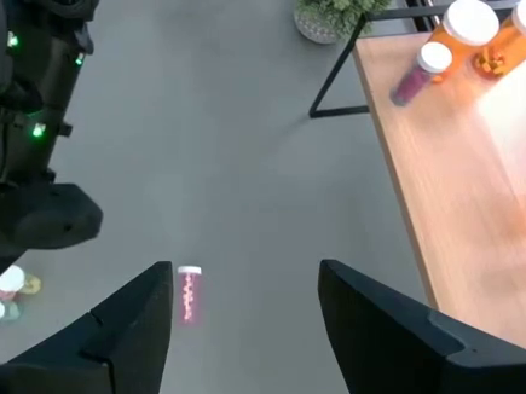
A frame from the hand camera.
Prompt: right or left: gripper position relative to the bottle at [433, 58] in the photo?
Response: Left.

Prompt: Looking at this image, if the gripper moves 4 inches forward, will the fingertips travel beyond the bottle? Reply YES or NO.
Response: NO.

